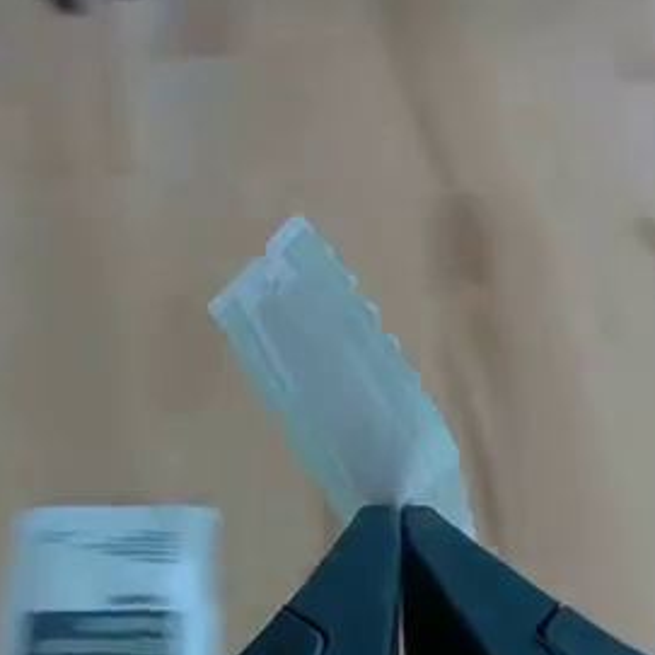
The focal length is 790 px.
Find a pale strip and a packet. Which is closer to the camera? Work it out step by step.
Pale strip: at (325, 378), depth ≈ 11.2 cm
Packet: at (107, 605), depth ≈ 19.6 cm
Depths: 11.2 < 19.6
Answer: pale strip
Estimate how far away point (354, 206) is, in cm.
25.3
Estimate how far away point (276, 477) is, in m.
0.21
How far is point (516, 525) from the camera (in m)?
0.22
